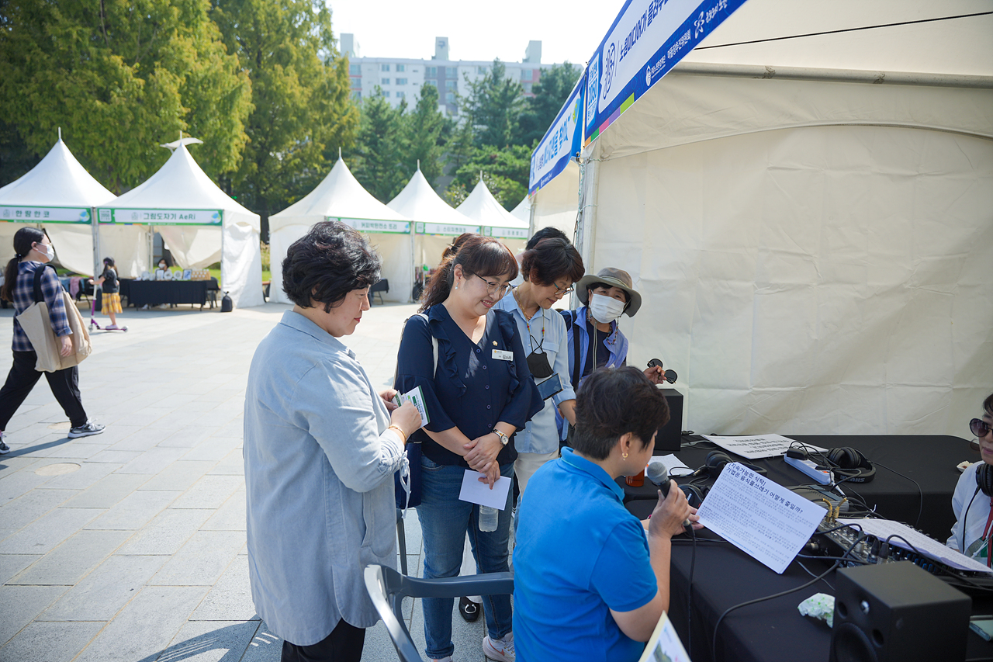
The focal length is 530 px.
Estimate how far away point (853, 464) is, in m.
2.498
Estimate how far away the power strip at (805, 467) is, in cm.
242.0
